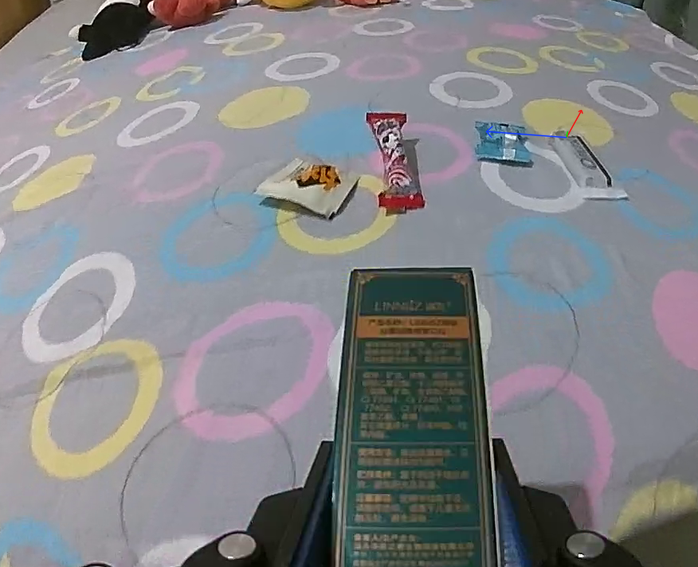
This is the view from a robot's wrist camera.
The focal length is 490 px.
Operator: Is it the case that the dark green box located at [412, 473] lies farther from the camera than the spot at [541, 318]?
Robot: No
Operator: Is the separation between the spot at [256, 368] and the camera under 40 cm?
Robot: Yes
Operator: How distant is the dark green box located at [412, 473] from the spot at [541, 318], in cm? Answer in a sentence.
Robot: The actual distance between the spot at [541, 318] and the dark green box located at [412, 473] is close to 24.6 cm.
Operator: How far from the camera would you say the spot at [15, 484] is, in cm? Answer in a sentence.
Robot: In camera coordinates, the spot at [15, 484] has a depth of 25.1 cm.
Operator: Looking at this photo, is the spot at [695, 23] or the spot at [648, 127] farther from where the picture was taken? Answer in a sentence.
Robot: Of the spot at [695, 23] and the spot at [648, 127], the camera is farther from the spot at [695, 23].
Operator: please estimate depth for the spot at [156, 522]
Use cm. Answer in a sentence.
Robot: From the viewpoint of this photo, the spot at [156, 522] is 23.6 cm away.
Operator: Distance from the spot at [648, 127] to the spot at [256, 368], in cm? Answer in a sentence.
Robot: From the spot at [256, 368] to the spot at [648, 127] it is 53.4 cm.
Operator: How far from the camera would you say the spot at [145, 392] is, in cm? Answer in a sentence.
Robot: The photo places the spot at [145, 392] at a depth of 29.3 cm.
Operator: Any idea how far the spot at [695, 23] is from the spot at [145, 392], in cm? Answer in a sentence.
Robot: The distance separating the spot at [695, 23] and the spot at [145, 392] is roughly 141.4 cm.
